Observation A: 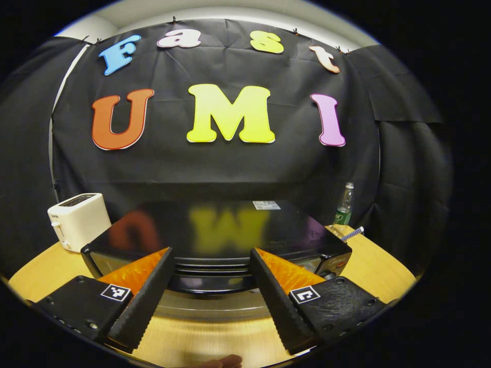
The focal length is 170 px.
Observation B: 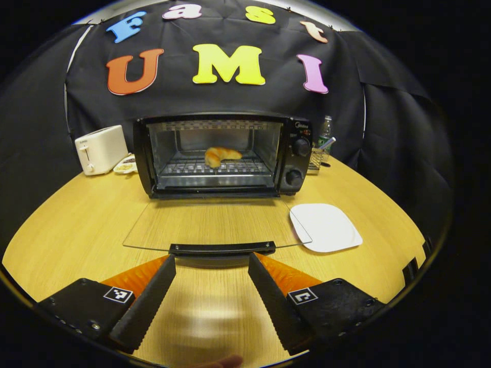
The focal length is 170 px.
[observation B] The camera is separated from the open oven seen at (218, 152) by 370 mm.
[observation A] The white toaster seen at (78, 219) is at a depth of 241 mm.
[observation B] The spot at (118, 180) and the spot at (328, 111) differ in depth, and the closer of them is the spot at (118, 180).
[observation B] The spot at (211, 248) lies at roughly 189 mm from the camera.
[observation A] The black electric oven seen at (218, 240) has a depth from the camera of 173 mm.
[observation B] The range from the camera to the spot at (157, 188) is 295 mm.
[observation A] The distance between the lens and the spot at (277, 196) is 654 mm.
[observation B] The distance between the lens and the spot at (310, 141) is 292 mm.
